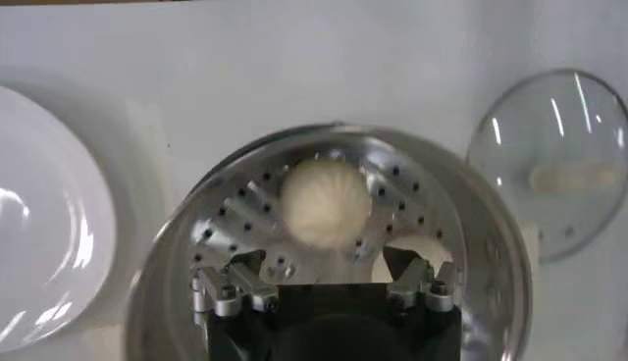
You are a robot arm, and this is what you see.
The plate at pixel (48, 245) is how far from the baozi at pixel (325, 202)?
0.348 m
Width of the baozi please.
0.072 m
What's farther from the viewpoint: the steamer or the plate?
the plate
